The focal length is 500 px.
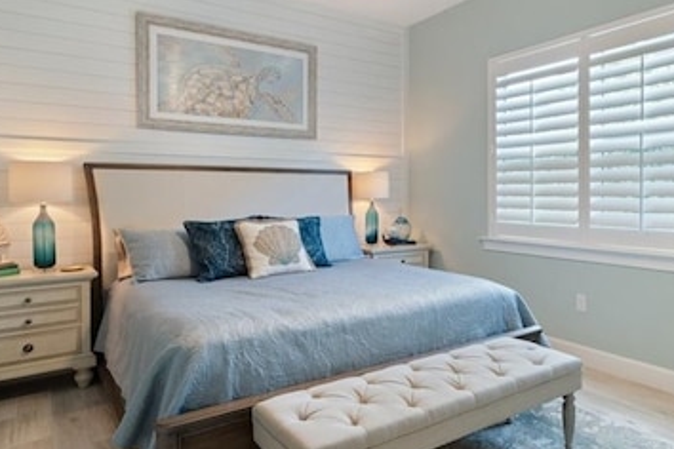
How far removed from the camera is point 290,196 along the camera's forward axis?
430cm

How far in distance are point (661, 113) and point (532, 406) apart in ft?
6.33

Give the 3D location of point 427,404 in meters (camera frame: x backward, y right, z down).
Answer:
(-1.80, 0.34, 0.64)

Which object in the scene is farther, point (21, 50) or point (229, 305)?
point (21, 50)

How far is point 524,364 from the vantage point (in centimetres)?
209

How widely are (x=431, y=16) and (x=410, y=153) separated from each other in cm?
131

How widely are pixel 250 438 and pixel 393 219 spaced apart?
325 cm

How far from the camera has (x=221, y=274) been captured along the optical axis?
10.7 feet

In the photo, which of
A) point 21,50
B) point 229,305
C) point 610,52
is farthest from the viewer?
point 21,50

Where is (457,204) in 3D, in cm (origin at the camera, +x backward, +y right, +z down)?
(-439, 111, -19)

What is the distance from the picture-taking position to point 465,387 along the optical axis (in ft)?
6.29

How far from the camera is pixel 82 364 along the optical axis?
340 cm

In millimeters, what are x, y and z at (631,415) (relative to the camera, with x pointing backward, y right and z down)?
(-2545, 1605, 1039)

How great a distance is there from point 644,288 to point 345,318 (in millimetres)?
1981

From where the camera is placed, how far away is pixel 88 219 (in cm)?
377

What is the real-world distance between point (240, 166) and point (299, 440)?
2.91 m

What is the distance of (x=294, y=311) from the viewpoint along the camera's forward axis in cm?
229

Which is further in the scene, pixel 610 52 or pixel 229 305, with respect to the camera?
pixel 610 52

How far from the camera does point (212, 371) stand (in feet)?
6.46

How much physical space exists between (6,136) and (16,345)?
52.2 inches

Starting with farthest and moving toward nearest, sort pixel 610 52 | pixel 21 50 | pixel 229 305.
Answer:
pixel 21 50 > pixel 610 52 > pixel 229 305

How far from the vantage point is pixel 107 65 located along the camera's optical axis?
12.4 feet

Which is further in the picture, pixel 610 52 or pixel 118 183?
pixel 118 183
